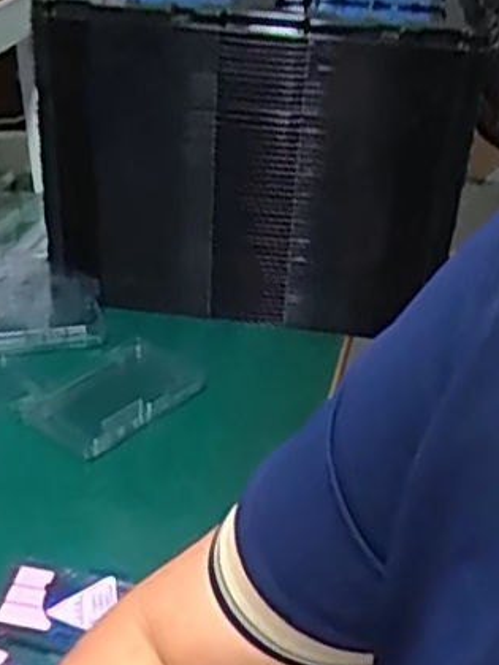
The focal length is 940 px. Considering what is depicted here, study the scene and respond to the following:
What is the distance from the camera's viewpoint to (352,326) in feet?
2.62

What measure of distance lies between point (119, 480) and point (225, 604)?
29.3cm

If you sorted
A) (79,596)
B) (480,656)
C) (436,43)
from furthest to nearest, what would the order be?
(436,43) → (79,596) → (480,656)

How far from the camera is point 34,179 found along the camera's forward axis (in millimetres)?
975

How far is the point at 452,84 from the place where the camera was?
2.281ft

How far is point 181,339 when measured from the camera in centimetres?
78.4

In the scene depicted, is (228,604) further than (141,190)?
No

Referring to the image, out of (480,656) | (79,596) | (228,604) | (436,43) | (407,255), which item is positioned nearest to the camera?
(480,656)

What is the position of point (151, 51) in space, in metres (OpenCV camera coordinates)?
(-0.074, -0.207, 0.729)

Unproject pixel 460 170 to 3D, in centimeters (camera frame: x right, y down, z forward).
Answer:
(15.6, -11.9, 72.7)

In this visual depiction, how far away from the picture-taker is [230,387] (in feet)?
2.40

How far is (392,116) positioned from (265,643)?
474 mm

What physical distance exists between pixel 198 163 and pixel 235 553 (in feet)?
1.65

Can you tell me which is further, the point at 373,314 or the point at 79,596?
the point at 373,314

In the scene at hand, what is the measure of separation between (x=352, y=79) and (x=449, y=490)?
490mm

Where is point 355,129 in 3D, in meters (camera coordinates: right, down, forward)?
(0.079, -0.150, 0.732)

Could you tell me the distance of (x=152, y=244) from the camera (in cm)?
82.3

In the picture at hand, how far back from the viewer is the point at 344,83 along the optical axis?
0.72 meters

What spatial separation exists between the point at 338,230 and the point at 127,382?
20.7cm

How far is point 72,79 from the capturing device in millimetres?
729

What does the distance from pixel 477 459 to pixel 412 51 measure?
47.8cm

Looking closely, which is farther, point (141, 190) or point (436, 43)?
point (141, 190)

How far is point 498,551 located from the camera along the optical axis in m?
0.26
